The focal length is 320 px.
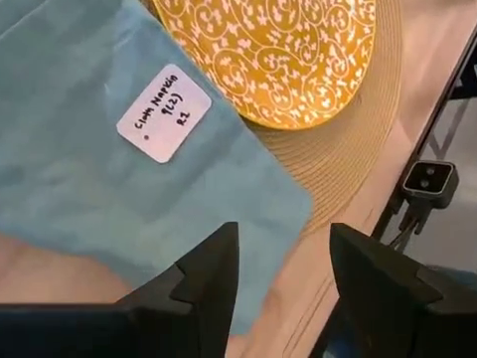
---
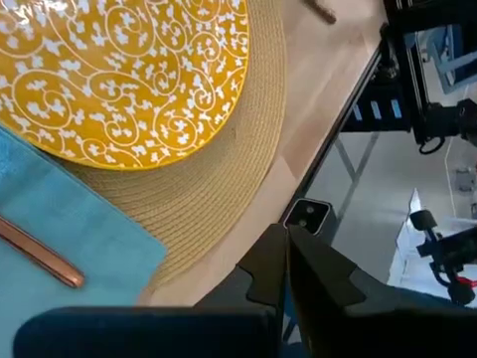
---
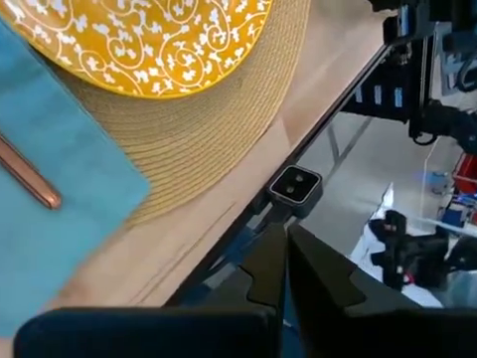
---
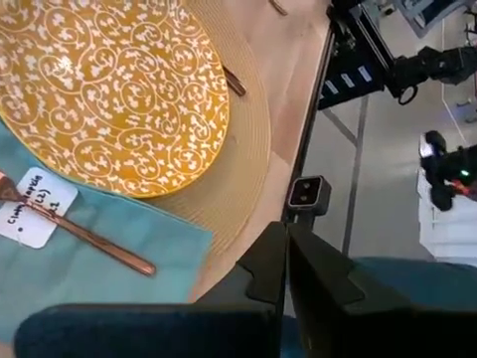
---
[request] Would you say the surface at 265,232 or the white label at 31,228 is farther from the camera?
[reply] white label at 31,228
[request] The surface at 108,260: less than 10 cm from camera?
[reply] No
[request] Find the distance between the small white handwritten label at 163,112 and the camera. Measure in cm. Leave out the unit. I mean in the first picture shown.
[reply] 19.7
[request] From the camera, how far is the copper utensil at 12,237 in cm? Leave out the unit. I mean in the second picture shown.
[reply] 18.1
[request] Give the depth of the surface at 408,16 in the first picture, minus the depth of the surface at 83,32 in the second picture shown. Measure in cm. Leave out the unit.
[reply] 15.9
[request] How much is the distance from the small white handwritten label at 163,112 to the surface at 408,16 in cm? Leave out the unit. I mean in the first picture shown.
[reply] 32.9
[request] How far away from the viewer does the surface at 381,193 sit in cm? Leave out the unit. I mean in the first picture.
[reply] 35.4
